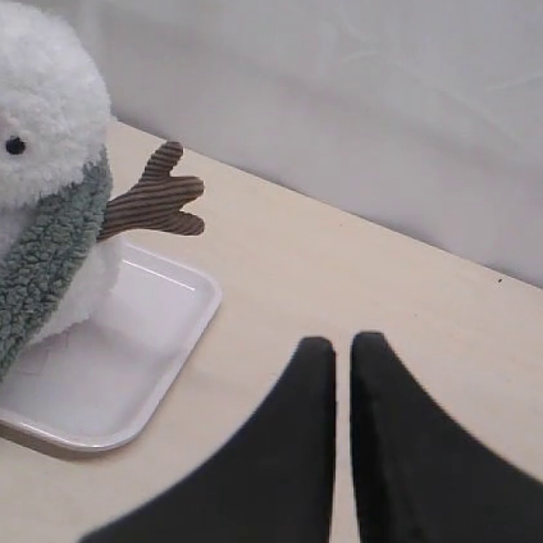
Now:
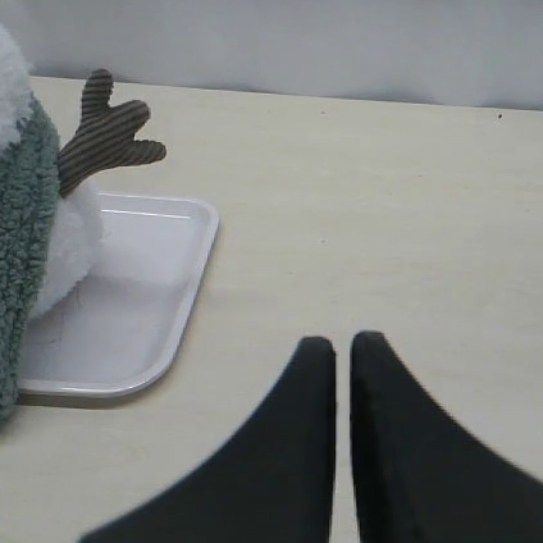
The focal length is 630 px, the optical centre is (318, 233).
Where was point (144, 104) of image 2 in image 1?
[201, 182]
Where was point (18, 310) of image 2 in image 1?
[19, 338]
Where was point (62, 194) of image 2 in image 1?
[97, 239]
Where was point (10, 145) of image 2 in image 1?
[72, 184]
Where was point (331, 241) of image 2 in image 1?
hidden
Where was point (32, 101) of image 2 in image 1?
[102, 149]
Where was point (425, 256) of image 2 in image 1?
hidden
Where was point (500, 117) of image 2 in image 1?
[499, 281]
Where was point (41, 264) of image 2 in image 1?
[56, 301]
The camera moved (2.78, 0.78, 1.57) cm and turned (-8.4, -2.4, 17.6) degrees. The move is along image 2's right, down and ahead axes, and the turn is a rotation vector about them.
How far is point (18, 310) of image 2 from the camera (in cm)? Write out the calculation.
Same point in image 1: (19, 338)
Lens distortion: small
With the camera's turn undone = (19, 338) rotated by (8.4, 2.4, -17.6) degrees = (87, 323)
Parallax in x = 87 - 18 = 69 px
Pixels from centre = 87 - 318 = -231 px
Depth = (focal length · move right - pixels from centre · move ahead) / parallax = (630 · 2.78 - (-231) · 1.57) / 69 = (1751.4 - (-362.67)) / 69 = 2114.07 / 69 = 30.6 cm
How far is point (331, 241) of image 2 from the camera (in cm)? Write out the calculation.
Same point in image 1: hidden, so can't triangulate
Depth ≈ 47.1 cm
